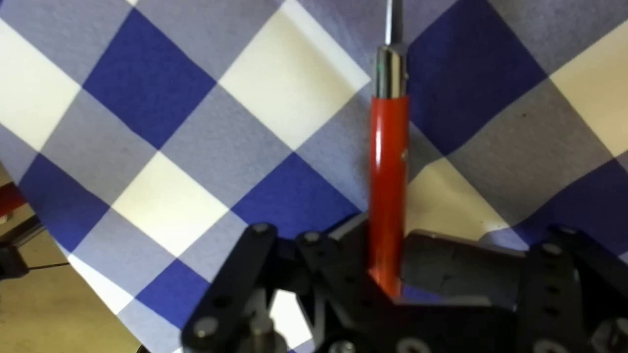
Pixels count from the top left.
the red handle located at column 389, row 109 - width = 1.2 cm
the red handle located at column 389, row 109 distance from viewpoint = 12.2 cm
